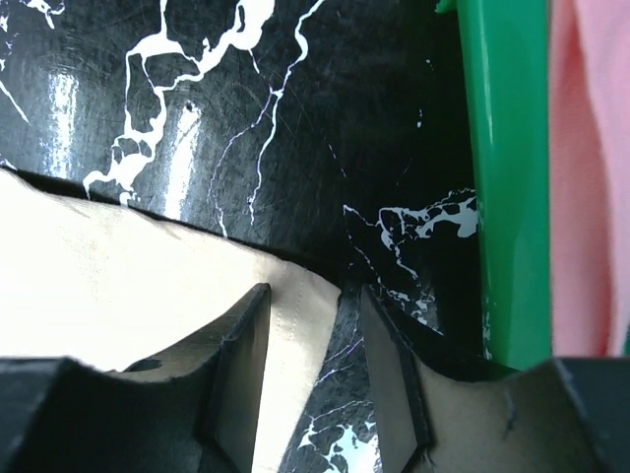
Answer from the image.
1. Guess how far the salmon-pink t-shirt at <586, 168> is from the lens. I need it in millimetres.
67 millimetres
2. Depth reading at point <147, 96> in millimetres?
135 millimetres
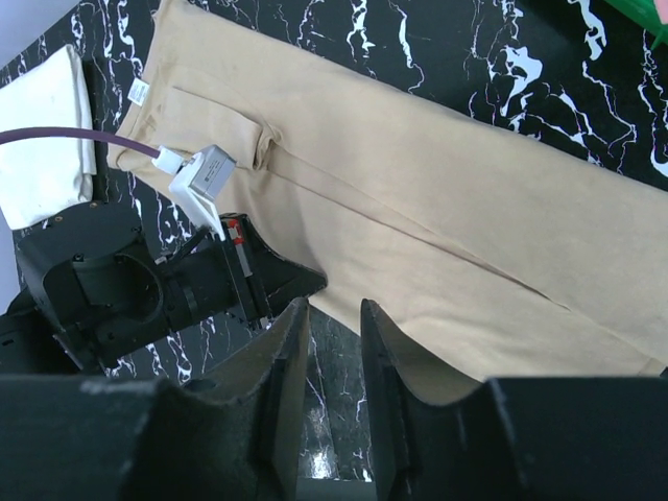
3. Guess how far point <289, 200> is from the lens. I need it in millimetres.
445 millimetres
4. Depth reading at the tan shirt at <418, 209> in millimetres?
379 millimetres
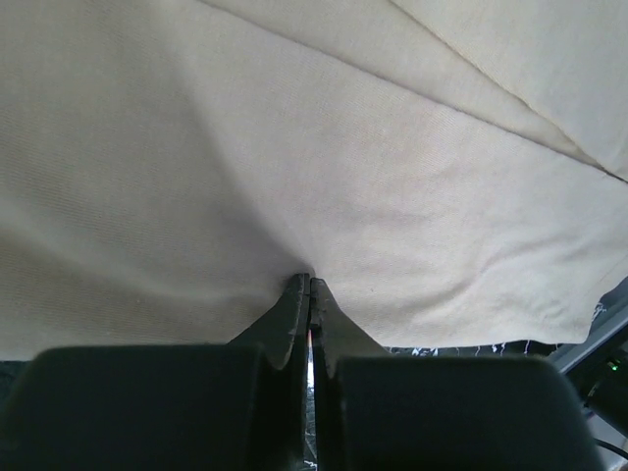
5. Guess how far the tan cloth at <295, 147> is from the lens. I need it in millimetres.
128 millimetres
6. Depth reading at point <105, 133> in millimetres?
100 millimetres
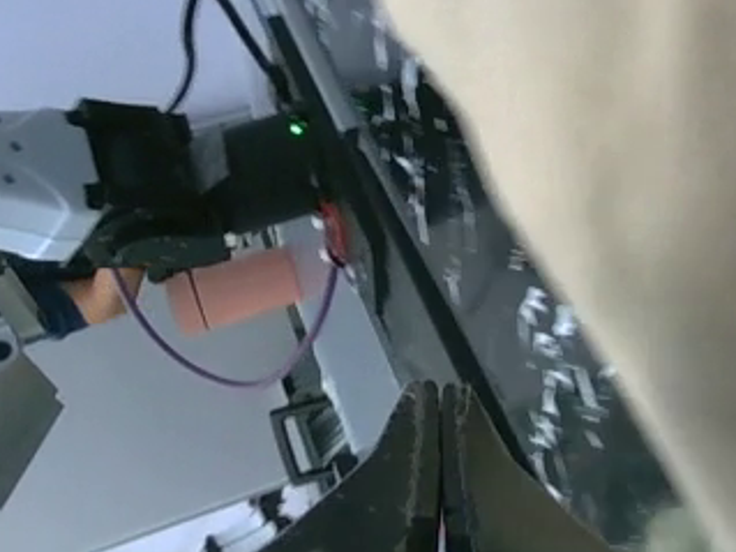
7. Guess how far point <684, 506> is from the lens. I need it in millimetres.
213 millimetres
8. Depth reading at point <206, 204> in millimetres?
506 millimetres
